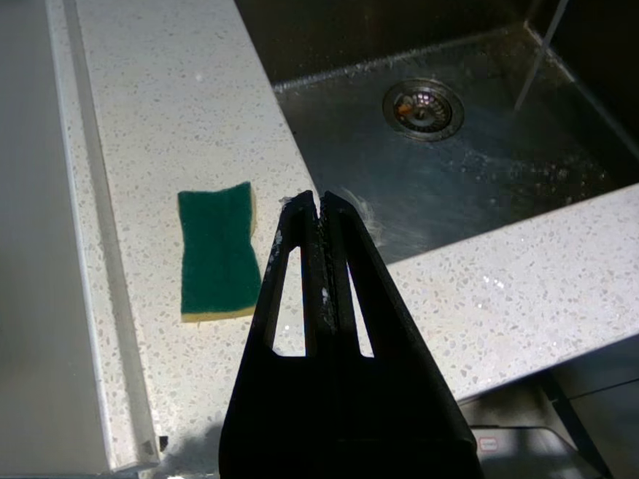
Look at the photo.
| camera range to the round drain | 70.2 cm. |
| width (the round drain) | 12.1 cm. |
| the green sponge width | 5.1 cm. |
